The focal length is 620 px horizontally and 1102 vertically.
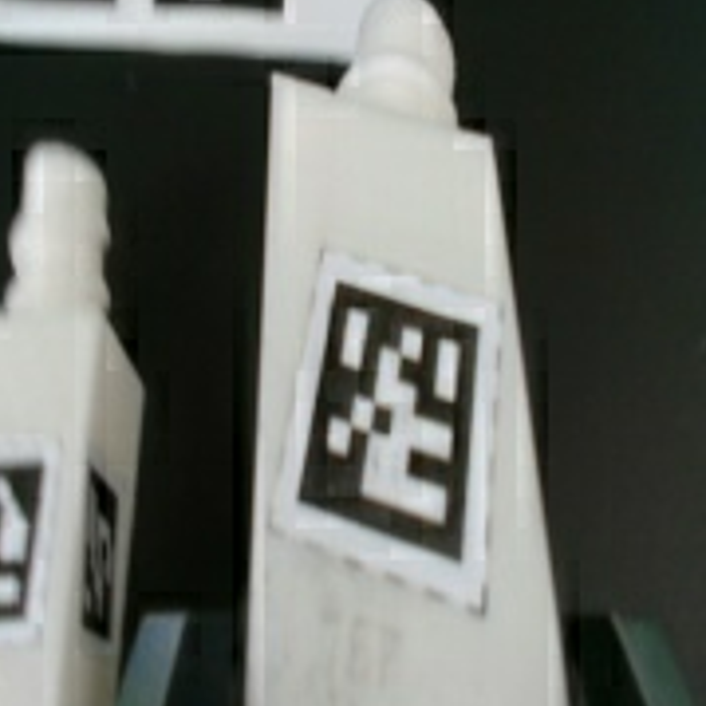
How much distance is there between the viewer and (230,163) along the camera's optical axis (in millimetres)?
207

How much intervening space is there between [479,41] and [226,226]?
0.10 m

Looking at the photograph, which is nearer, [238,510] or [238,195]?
[238,510]

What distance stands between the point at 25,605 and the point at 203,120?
0.11 metres

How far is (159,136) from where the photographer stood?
0.690 feet

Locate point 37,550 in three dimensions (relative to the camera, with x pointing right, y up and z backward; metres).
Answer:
(-0.065, -0.023, -0.130)

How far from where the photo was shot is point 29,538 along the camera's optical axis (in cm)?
13.1

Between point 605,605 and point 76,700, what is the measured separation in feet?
0.42

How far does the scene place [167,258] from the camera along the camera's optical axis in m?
0.20

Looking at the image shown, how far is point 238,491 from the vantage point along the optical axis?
17.1 centimetres

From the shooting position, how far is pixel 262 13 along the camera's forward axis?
0.23 m

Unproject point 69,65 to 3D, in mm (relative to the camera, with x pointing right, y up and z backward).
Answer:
(-99, 57, -220)

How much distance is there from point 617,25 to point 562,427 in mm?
103

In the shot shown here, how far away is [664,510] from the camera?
0.17 metres

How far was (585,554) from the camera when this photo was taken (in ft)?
0.55

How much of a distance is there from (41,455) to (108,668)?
34 millimetres

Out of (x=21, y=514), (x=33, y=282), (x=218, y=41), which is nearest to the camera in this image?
(x=21, y=514)

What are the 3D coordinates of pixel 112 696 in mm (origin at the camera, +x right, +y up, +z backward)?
(-57, -46, -151)

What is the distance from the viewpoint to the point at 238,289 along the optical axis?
0.19 meters

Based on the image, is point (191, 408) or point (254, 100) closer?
point (191, 408)

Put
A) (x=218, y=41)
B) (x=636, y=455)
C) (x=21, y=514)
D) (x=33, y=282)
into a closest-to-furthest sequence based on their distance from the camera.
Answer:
1. (x=21, y=514)
2. (x=33, y=282)
3. (x=636, y=455)
4. (x=218, y=41)

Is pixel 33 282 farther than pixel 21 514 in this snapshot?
Yes

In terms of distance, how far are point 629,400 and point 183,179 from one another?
0.471ft
